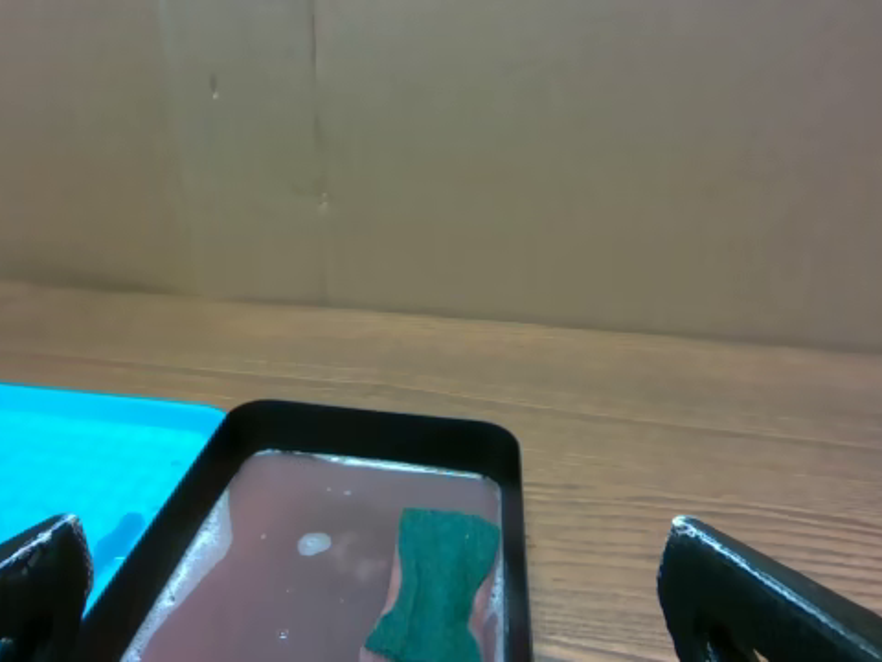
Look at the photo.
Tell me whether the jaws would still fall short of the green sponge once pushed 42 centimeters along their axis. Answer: no
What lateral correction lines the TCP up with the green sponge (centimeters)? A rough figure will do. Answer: right: 4 centimeters
